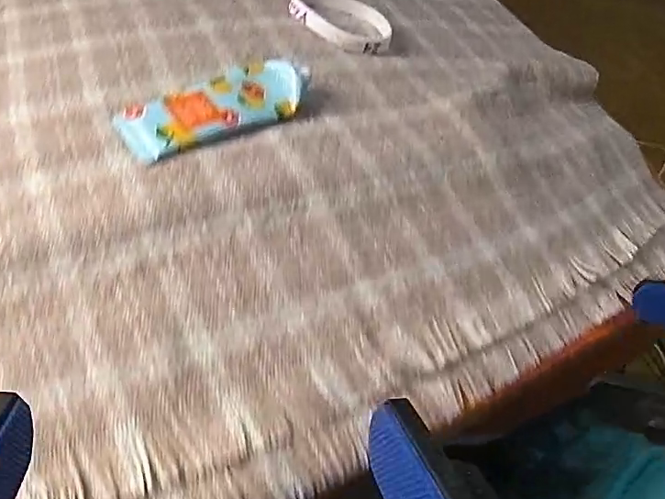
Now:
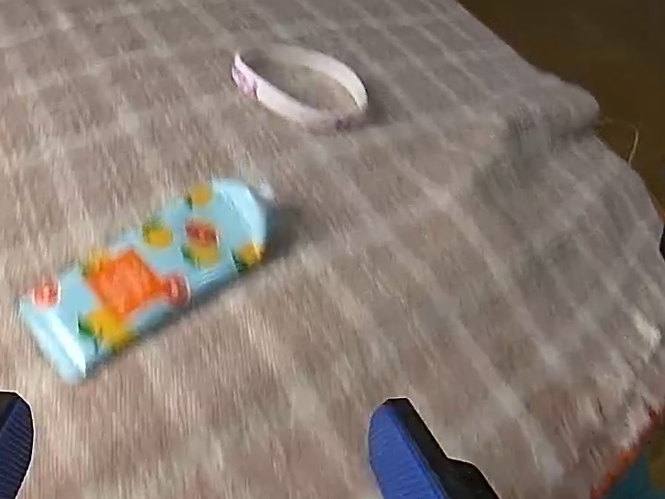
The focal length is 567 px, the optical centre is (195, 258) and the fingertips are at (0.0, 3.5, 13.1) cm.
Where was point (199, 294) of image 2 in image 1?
[247, 124]
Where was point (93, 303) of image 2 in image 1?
[168, 119]
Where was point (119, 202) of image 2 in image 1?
[194, 69]
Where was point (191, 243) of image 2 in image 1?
[245, 94]
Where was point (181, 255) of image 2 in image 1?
[237, 99]
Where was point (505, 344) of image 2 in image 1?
[488, 211]
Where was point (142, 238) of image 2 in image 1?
[210, 86]
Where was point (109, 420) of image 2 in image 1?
[170, 189]
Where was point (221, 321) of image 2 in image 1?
[261, 144]
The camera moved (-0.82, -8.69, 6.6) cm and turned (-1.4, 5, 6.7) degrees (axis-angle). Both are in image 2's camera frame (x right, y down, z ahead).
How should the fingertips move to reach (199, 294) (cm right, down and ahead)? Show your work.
Same point in image 1: (247, 124)
Lens distortion: small
With the camera's turn undone = (247, 124) rotated by (1.4, -5, -6.7) degrees = (181, 107)
Parallax in y = 107 - 294 = -187 px
Pixels from centre = 107 - 258 = -151 px
Depth = (focal length * move down - pixels from centre * move ahead) / parallax = (567 * (-8.69) - (-151) * 6.6) / (-187) = (-4927.23 - (-996.6)) / (-187) = -3930.63 / (-187) = 21.0 cm
Right of the camera = (x - centre x) * depth / focal length = (199 - 195) * 21.0 / 567 = 0.1 cm
Down from the camera = (y - centre y) * depth / focal length = (294 - 258) * 21.0 / 567 = 1.3 cm
Offset = (right, down, depth) - fingertips = (0.1, 1.3, 21.0) - (0.0, 3.5, 13.1) = (0.1, -2.2, 7.9) cm
Would the fingertips close on that exact spot? no
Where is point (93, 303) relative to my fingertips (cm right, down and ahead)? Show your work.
Same point in image 1: (168, 119)
Lens distortion: small
With the camera's turn undone = (168, 119) rotated by (1.4, -5, -6.7) degrees = (101, 110)
Parallax in y = 110 - 303 = -193 px
Pixels from centre = 110 - 258 = -148 px
Depth = (focal length * move down - pixels from centre * move ahead) / parallax = (567 * (-8.69) - (-148) * 6.6) / (-193) = (-4927.23 - (-976.8)) / (-193) = -3950.43 / (-193) = 20.5 cm
Right of the camera = (x - centre x) * depth / focal length = (93 - 195) * 20.5 / 567 = -3.7 cm
Down from the camera = (y - centre y) * depth / focal length = (303 - 258) * 20.5 / 567 = 1.6 cm
Offset = (right, down, depth) - fingertips = (-3.7, 1.6, 20.5) - (0.0, 3.5, 13.1) = (-3.7, -1.9, 7.4) cm
Would the fingertips close on that exact spot? no
